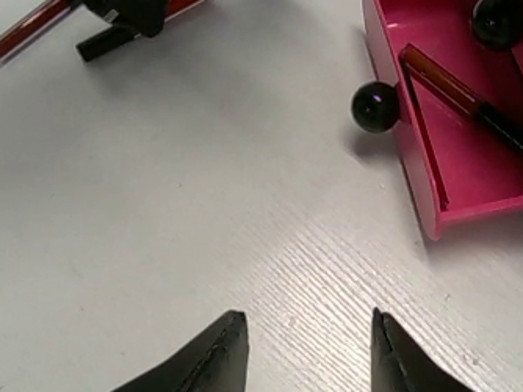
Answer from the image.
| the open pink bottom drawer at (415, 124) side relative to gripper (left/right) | right |
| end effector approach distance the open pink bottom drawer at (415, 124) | 0.20 m |
